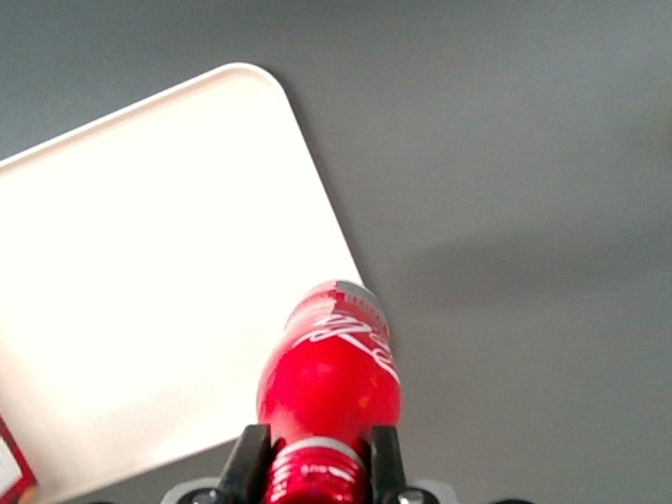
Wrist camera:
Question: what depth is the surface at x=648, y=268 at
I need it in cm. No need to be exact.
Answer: about 42cm

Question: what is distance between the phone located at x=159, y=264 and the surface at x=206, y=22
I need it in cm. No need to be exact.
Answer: This image doesn't seem to have a phone in it.

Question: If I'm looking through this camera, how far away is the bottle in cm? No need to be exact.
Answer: about 16cm

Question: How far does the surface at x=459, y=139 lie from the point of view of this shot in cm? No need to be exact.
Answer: about 41cm

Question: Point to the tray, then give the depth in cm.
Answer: x=125, y=307, 43cm

